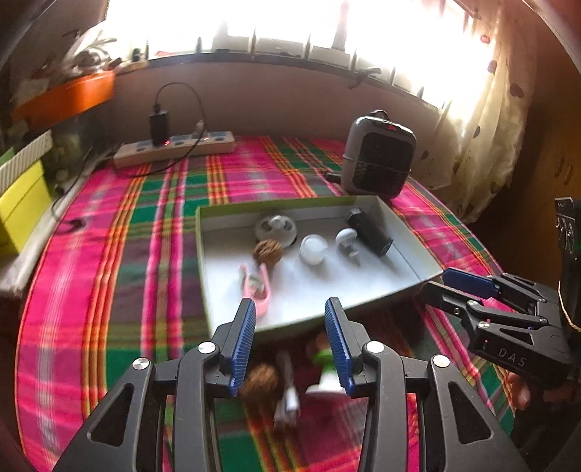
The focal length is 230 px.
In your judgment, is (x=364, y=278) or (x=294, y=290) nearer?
(x=294, y=290)

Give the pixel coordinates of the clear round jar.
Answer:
(314, 249)

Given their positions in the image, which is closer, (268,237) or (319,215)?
(268,237)

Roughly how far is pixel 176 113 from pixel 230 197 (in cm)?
35.9

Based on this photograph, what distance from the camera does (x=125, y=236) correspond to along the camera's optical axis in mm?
220

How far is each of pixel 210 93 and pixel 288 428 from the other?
24.53 inches

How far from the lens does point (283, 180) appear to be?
0.365m

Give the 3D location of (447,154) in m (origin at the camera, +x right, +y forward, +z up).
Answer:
(0.573, 0.645, 0.307)

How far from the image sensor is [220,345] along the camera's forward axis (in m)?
0.078

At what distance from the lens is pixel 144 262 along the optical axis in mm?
201

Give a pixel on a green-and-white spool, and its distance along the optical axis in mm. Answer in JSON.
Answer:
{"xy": [325, 371], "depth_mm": 136}

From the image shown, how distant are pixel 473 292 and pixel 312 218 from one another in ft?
0.683

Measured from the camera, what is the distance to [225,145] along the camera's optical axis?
41.1 cm

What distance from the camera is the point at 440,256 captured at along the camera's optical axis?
288 millimetres

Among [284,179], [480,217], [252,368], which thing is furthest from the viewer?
[480,217]

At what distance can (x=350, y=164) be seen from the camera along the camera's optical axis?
334 millimetres

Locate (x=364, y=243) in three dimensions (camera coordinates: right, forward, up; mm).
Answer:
(93, 275, -9)

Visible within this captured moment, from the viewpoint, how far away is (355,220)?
0.273 metres

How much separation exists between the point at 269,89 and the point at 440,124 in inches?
24.56
